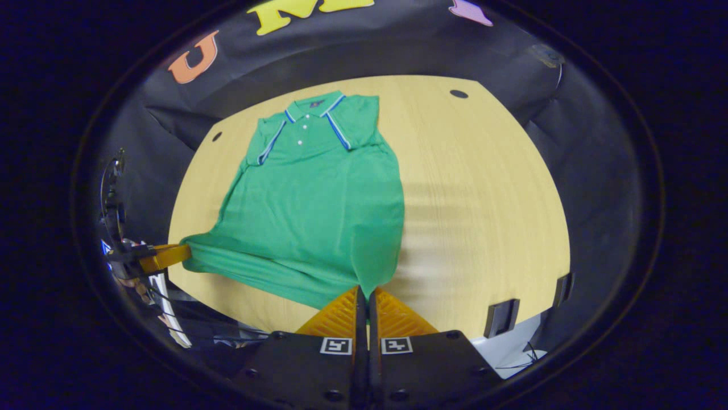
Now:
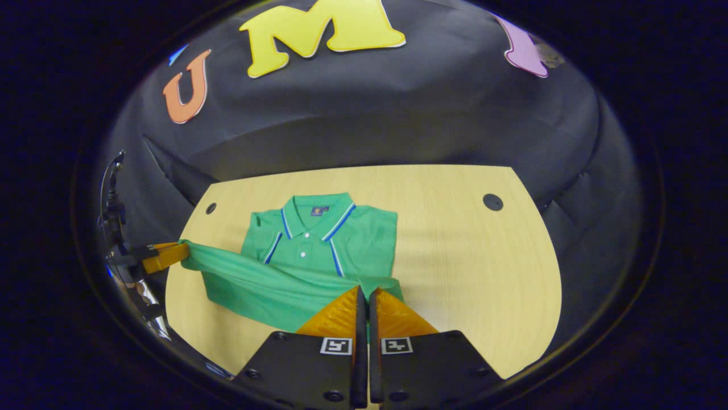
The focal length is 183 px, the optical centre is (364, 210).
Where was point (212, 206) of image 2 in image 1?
[218, 135]
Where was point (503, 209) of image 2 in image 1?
[468, 98]
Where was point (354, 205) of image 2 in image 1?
[344, 95]
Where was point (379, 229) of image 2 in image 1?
[365, 102]
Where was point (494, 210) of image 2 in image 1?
[460, 97]
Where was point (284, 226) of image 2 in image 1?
[288, 117]
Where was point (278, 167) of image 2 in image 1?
[279, 90]
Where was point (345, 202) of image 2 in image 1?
[337, 95]
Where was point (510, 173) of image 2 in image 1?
[477, 84]
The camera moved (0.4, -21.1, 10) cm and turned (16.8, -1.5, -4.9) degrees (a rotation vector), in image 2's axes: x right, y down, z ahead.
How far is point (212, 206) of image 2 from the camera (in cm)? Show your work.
Match in image 1: (218, 135)
Lens distortion: too large to triangulate
Depth by eye ≈ 47.8 cm
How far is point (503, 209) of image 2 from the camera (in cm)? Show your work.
Match in image 1: (468, 98)
Lens distortion: too large to triangulate
Depth by eye ≈ 34.5 cm
